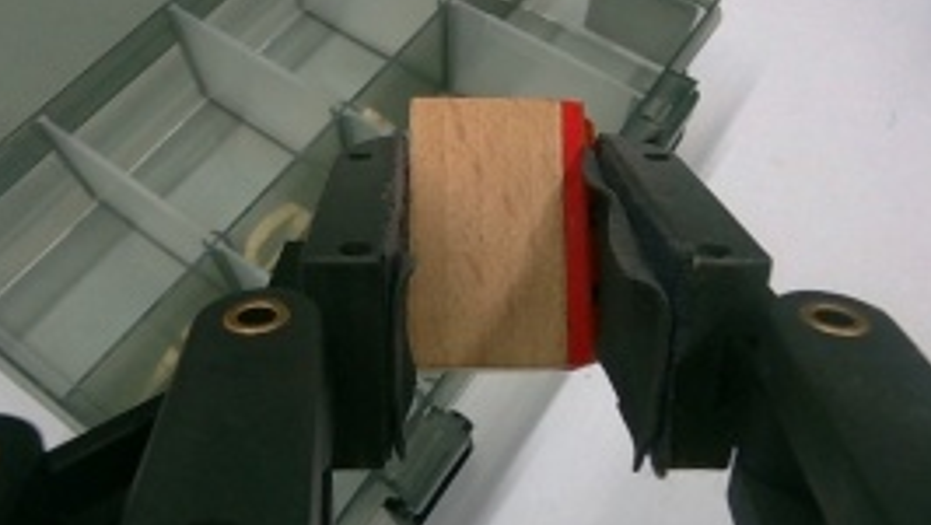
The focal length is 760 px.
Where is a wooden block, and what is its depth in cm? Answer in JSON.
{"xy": [495, 194], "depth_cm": 9.0}
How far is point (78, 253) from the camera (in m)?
0.224
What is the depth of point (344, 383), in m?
0.077
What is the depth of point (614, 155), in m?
0.096
